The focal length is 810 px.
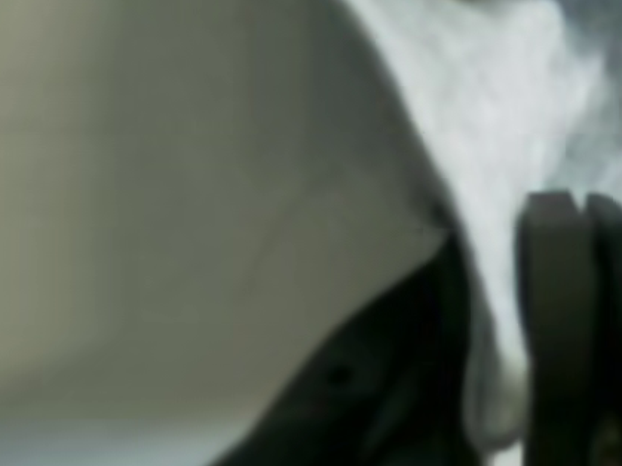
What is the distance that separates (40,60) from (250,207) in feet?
0.105

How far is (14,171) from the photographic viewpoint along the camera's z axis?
0.121 m

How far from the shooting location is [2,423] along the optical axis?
12.2 cm

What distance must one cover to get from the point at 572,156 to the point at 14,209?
0.077 metres

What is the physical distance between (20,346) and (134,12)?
0.047 metres

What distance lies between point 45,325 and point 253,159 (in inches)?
1.40

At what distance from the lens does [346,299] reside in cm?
12.0

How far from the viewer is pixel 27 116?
121mm

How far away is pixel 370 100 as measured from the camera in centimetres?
11.7

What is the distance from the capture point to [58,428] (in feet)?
0.399

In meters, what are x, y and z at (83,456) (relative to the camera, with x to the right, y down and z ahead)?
(-0.030, 0.031, 0.122)

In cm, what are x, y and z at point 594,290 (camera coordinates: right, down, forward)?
(3.3, 0.7, 9.0)

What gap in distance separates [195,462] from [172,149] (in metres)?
0.044

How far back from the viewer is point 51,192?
12.1 centimetres

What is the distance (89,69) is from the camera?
120 millimetres

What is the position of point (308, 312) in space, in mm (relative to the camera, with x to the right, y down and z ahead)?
(0, 12, 120)

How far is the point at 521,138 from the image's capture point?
0.114 m
